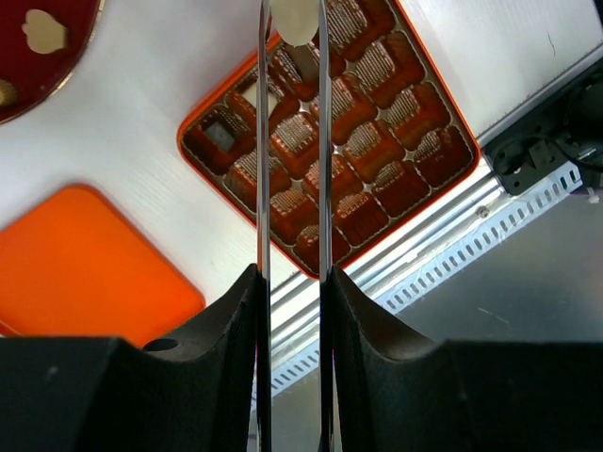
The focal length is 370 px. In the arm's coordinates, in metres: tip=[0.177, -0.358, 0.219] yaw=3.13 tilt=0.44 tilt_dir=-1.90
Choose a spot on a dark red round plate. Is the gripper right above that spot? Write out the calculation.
Dark red round plate: pixel (36, 74)
Spot straight below the gripper: (262, 148)
Offset right in the picture ~ -0.168 m
Offset up in the picture ~ 0.063 m
Picture right, in the arm's axes = (cos(yaw), sin(yaw)) = (cos(3.13), sin(3.13)) = (-1.000, 0.012)
Picture up, in the arm's axes = (-sin(yaw), cos(yaw)) = (-0.012, -1.000)
Move = offset right * picture right + offset up * picture up = -0.168 * (-1.000, 0.012) + 0.063 * (-0.012, -1.000) = (0.167, -0.065) m
Goal = tip + move = (0.177, -0.358) + (0.167, -0.065) = (0.344, -0.423) m
Distance to move = sqrt(0.167**2 + (-0.065)**2) = 0.179 m
Lined up (within 0.02 m)? 0.179 >= 0.02, so no
